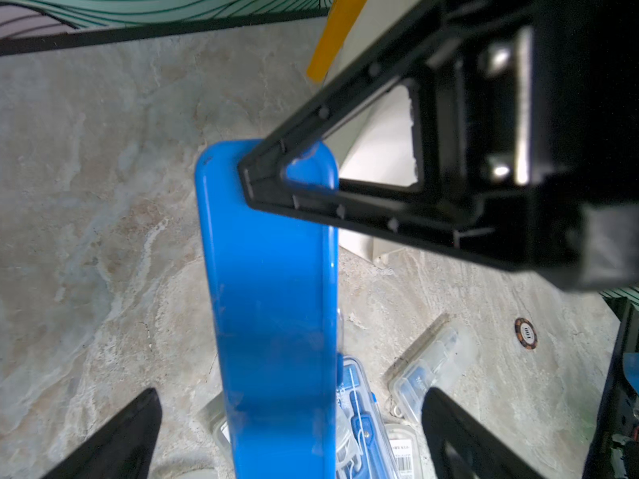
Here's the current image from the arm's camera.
Say the move that gets the fingers lined up with the case. -> 0.9 cm left and 2.5 cm up.
please estimate depth for the case -> About 10.5 cm.
